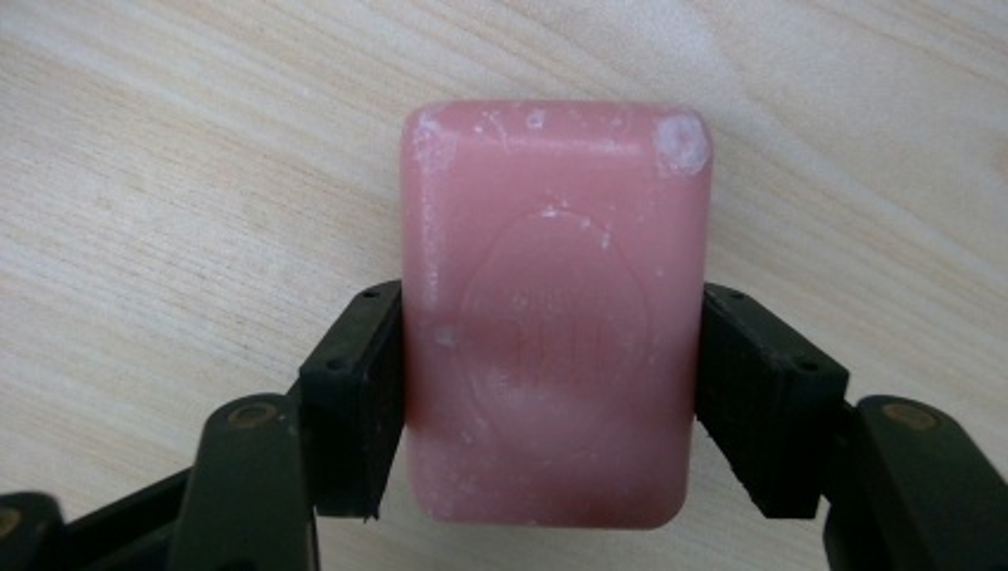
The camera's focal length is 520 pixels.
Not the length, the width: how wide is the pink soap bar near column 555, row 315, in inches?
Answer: I'd put it at 1.8 in.
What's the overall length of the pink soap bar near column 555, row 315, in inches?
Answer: That's around 2.7 in.
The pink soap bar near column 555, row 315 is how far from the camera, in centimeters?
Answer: It's roughly 7.9 cm from the lens.
